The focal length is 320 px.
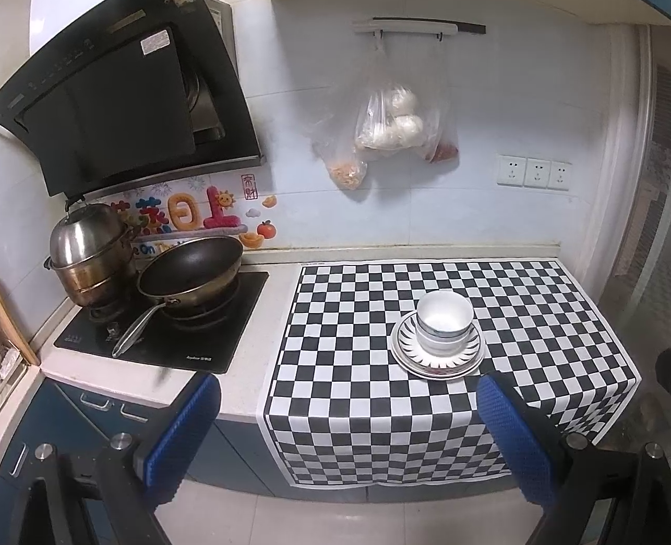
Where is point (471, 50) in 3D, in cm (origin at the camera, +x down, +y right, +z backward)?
(-58.3, 34.8, -63.2)

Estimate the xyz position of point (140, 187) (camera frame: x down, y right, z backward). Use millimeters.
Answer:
(-293, -671, -928)

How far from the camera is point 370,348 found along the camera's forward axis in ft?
2.30

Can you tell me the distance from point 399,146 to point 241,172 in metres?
0.47

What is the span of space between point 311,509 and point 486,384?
1.26 m

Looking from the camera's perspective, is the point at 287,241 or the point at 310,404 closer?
the point at 310,404

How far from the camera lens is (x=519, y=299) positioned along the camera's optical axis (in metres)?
0.79

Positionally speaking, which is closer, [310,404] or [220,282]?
[310,404]

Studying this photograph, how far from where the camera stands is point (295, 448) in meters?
0.61

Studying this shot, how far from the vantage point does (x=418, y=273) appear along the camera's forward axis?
93.2 centimetres

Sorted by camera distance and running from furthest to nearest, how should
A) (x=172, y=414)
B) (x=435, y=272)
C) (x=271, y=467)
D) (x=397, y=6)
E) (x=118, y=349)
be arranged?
(x=435, y=272) → (x=271, y=467) → (x=397, y=6) → (x=118, y=349) → (x=172, y=414)

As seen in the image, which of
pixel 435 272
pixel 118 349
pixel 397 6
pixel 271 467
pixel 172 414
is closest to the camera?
pixel 172 414

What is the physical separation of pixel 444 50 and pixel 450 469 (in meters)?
1.06

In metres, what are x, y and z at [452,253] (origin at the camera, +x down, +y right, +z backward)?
(-0.061, 0.375, -0.978)

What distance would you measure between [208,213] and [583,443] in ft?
3.49

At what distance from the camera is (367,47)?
0.66 metres

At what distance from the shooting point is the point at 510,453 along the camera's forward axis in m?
0.08

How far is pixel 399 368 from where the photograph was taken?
645mm

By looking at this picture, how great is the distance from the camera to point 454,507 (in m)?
0.94

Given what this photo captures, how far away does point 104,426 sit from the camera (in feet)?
2.60

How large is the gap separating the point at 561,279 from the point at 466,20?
0.82 m

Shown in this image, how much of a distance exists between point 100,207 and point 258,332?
0.65 m

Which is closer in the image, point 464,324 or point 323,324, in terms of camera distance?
point 464,324
